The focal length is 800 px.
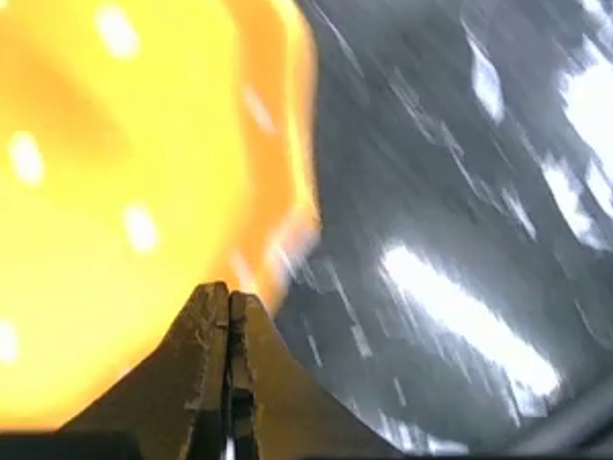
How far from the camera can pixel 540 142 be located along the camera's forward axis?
230 mm

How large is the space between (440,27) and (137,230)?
9.2 cm

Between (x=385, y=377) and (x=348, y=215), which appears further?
(x=385, y=377)

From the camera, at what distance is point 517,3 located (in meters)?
0.204

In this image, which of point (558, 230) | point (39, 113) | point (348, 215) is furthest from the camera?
point (558, 230)

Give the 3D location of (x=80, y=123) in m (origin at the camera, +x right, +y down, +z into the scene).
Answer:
(-0.053, -0.025, 0.182)

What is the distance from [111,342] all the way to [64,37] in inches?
3.54

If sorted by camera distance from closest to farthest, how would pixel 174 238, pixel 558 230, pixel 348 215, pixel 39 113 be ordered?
1. pixel 39 113
2. pixel 174 238
3. pixel 348 215
4. pixel 558 230

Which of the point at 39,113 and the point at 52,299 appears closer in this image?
the point at 39,113

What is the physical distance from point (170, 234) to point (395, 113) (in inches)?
2.65

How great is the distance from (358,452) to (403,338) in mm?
232

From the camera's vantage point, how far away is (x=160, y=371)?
0.320 feet

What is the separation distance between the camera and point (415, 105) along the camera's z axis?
21.3 centimetres

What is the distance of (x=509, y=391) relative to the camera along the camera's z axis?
0.957 ft

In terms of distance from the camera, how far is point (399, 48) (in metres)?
0.203

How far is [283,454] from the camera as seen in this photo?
7.2cm

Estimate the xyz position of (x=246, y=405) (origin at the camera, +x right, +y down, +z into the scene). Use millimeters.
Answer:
(-7, 19, 88)

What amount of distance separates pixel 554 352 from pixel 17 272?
0.184 m

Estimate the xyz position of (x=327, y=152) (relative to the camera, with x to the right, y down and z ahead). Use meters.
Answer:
(0.005, -0.021, 0.215)

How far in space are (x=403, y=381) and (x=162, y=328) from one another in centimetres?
9.3

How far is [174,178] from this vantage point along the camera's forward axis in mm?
195

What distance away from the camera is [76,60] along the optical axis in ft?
0.567

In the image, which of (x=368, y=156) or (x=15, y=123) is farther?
(x=368, y=156)
